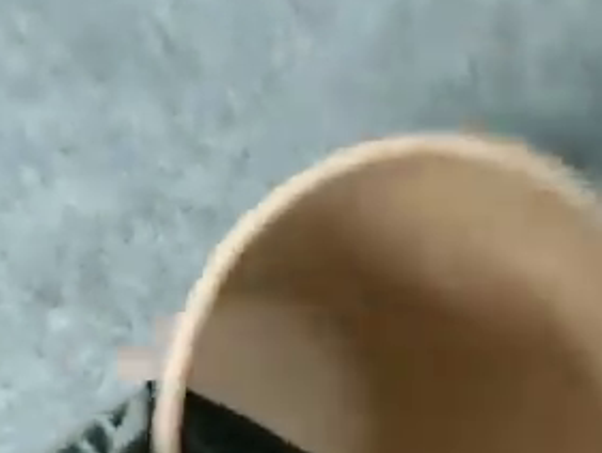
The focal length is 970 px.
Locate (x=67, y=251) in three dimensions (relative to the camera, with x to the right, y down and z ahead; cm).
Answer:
(-5.1, 0.5, 20.8)

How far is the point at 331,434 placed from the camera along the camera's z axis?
0.188 metres

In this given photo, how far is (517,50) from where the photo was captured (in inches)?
8.41

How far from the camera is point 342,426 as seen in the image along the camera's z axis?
7.42 inches

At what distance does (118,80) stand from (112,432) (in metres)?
0.109

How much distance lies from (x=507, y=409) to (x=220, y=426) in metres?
0.068

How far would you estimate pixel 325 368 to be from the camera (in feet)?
0.616

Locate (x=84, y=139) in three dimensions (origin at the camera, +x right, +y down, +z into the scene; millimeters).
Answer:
(-47, -19, 208)

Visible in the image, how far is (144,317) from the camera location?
207 millimetres

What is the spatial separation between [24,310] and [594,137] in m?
0.128

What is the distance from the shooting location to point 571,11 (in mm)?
214

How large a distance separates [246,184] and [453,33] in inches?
2.17

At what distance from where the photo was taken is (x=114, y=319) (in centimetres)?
20.8

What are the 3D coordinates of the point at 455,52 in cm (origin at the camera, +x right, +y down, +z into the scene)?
(3.3, -3.7, 21.4)

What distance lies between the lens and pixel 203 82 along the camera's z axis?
0.209 m

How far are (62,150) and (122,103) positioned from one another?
0.054 ft

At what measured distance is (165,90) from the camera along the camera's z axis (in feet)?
0.683

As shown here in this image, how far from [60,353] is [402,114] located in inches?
3.56
